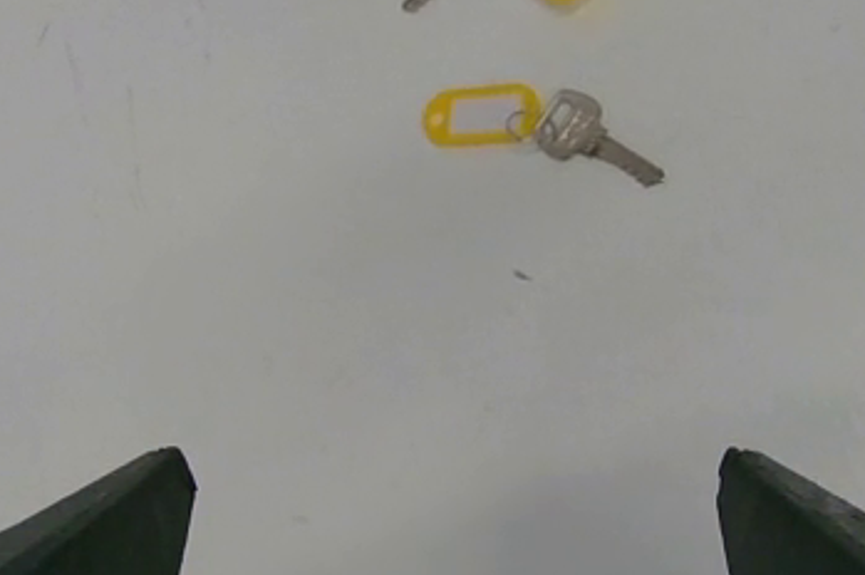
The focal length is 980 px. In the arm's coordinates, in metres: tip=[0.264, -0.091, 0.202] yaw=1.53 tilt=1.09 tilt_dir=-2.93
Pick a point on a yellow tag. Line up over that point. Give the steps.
Yellow tag: at (482, 115)
Going straight down, the gripper lands at: (708, 480)
Offset right in the picture ≈ -0.080 m
Offset up in the picture ≈ 0.139 m
Picture right, in the arm's axes = (cos(yaw), sin(yaw)) = (cos(1.53), sin(1.53)) = (0.041, 0.999)
Picture up, in the arm's axes = (-sin(yaw), cos(yaw)) = (-0.999, 0.041)
Move = offset right * picture right + offset up * picture up = -0.080 * (0.041, 0.999) + 0.139 * (-0.999, 0.041) = (-0.142, -0.074) m
Target = tip + move = (0.264, -0.091) + (-0.142, -0.074) = (0.122, -0.165) m
Length of the move = sqrt((-0.142)^2 + (-0.074)^2) = 0.160 m
Lined up before the move (within 0.02 m)? 0.160 >= 0.02, so no
